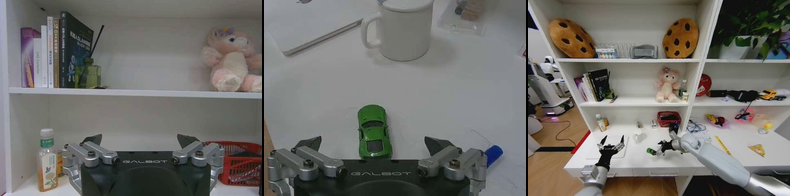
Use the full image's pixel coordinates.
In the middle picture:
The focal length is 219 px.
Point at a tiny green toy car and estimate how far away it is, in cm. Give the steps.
Location: (372, 130)
Opposite edges: (359, 132), (387, 130)
Size in the image = √((387 − 359)² + (132 − 130)²) = 28 px
True size ≈ 3.6 cm
Depth = focal length × true size / size in the image = 219 × 3.6 / 28 = 28.2 cm
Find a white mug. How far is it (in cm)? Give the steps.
Location: (402, 22)
Opposite edges: (370, 19), (431, 24)
Size in the image = √((431 − 370)² + (24 − 19)²) = 61 px
True size ≈ 9.6 cm
Depth = focal length × true size / size in the image = 219 × 9.6 / 61 = 34.5 cm
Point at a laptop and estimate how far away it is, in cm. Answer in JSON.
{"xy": [307, 8], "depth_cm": 49.6}
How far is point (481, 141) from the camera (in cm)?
26.8
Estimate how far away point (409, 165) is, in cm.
13.9
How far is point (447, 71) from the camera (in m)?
0.348
